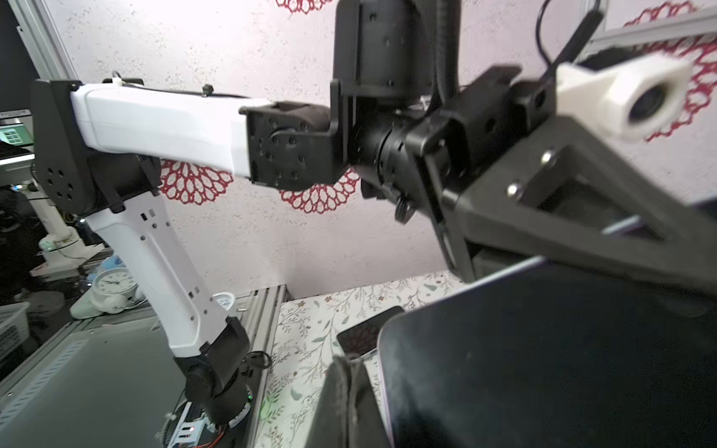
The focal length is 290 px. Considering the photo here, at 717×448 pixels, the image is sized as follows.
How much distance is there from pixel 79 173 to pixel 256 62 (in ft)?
1.32

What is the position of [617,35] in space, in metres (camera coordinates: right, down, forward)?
(0.476, -0.325, 0.537)

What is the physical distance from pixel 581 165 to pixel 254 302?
71.6 cm

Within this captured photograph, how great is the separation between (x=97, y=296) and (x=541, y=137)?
1016 mm

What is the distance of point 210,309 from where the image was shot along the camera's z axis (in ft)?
1.21

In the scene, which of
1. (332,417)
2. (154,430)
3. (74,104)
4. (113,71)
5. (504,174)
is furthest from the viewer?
(113,71)

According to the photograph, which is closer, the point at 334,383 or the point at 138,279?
the point at 334,383

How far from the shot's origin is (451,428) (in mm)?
87

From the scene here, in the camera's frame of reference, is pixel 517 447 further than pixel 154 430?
No

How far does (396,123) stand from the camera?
190mm

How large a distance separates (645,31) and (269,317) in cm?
86.4

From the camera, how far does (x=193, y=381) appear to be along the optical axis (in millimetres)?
370

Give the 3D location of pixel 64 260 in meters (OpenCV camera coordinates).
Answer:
(-1.059, 0.123, 0.988)

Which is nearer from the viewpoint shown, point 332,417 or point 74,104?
point 332,417

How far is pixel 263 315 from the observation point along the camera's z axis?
25.75 inches

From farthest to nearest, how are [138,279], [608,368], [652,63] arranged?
[138,279] → [652,63] → [608,368]

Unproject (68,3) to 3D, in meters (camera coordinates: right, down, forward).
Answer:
(-0.530, -0.374, 0.491)

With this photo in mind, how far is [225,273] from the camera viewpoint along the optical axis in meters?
0.73

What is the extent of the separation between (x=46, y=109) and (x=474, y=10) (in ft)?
2.22

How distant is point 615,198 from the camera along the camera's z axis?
0.11m

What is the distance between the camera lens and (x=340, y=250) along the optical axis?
0.74 meters

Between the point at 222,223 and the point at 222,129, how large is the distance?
0.51 m

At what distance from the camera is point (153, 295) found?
33.4 centimetres
